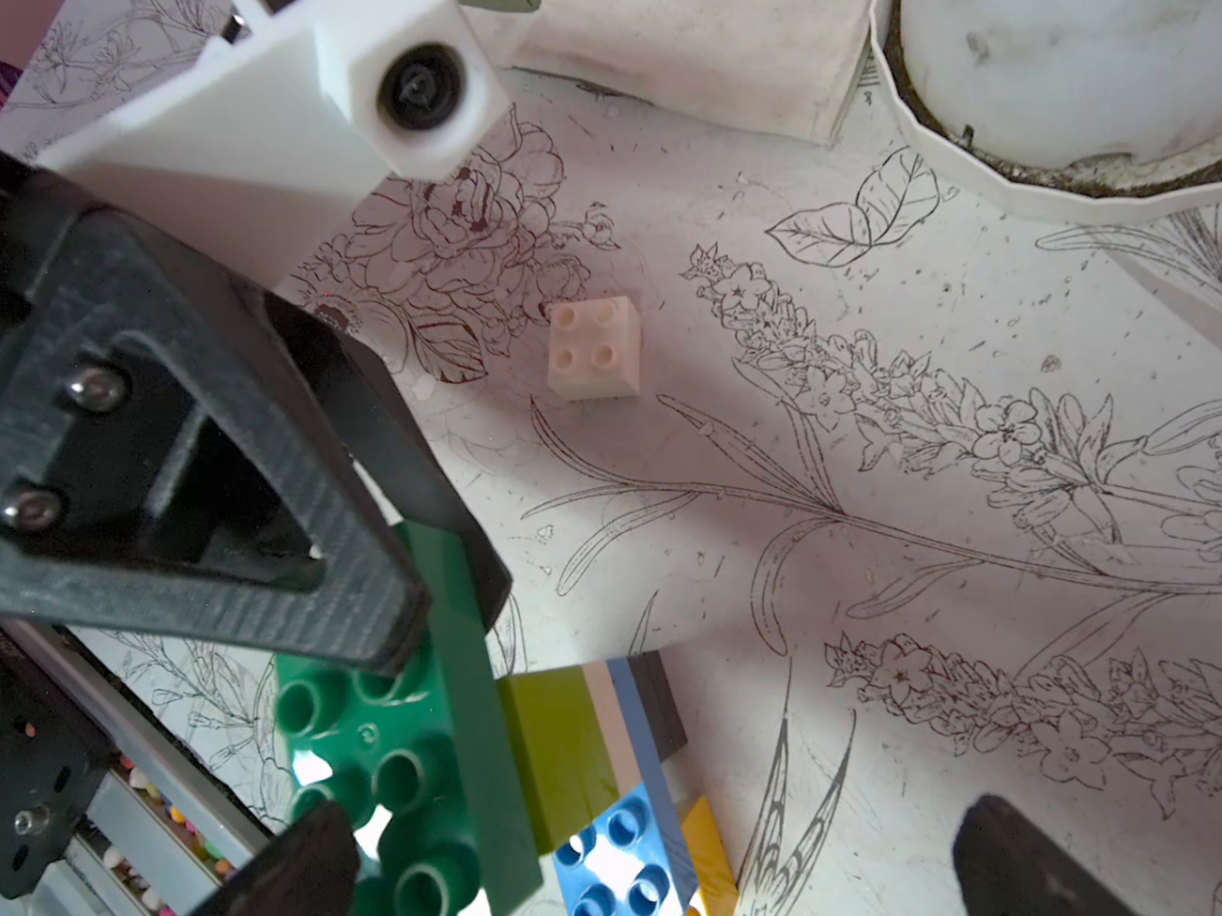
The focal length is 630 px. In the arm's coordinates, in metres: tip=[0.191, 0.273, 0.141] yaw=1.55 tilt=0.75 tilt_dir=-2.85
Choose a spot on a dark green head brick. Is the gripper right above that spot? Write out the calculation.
Dark green head brick: at (407, 783)
Where the gripper would land: (763, 732)
Offset right in the picture ~ -0.040 m
Offset up in the picture ~ 0.006 m (as if seen from straight overhead; perspective puts the point's pixel below the landing spot)
Picture right, in the arm's axes = (cos(yaw), sin(yaw)) = (cos(1.55), sin(1.55)) = (0.021, 1.000)
Picture up, in the arm's axes = (-sin(yaw), cos(yaw)) = (-1.000, 0.021)
Move = offset right * picture right + offset up * picture up = -0.040 * (0.021, 1.000) + 0.006 * (-1.000, 0.021) = (-0.007, -0.040) m
Target = tip + move = (0.191, 0.273) + (-0.007, -0.040) = (0.184, 0.233) m
Length of the move = sqrt((-0.007)**2 + (-0.040)**2) = 0.041 m
Lined up (within 0.02 m)? 0.041 >= 0.02, so no
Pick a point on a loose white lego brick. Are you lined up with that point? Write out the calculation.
Loose white lego brick: at (592, 346)
Where the gripper would land: (763, 732)
Offset right in the picture ~ -0.058 m
Offset up in the picture ~ 0.131 m
Picture right, in the arm's axes = (cos(yaw), sin(yaw)) = (cos(1.55), sin(1.55)) = (0.021, 1.000)
Picture up, in the arm's axes = (-sin(yaw), cos(yaw)) = (-1.000, 0.021)
Move = offset right * picture right + offset up * picture up = -0.058 * (0.021, 1.000) + 0.131 * (-1.000, 0.021) = (-0.132, -0.055) m
Target = tip + move = (0.191, 0.273) + (-0.132, -0.055) = (0.059, 0.218) m
Length of the move = sqrt((-0.132)**2 + (-0.055)**2) = 0.143 m
Lined up (within 0.02 m)? 0.143 >= 0.02, so no
